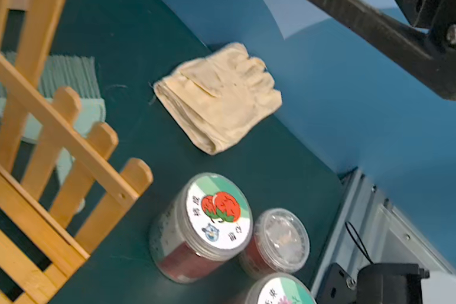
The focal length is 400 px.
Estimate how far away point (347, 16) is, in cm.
15.7
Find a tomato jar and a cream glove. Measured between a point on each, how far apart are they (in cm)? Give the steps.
Tomato jar: at (203, 229), depth ≈ 37.5 cm
Cream glove: at (218, 93), depth ≈ 60.4 cm
Difference in the image plane ≈ 12.5 cm
Depth difference = 60.4 − 37.5 = 22.9 cm
Total distance = √(difference in the image plane² + depth difference²) = √(12.5² + 22.9²) = 26.1 cm
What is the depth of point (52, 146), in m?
0.32
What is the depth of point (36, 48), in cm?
26.9
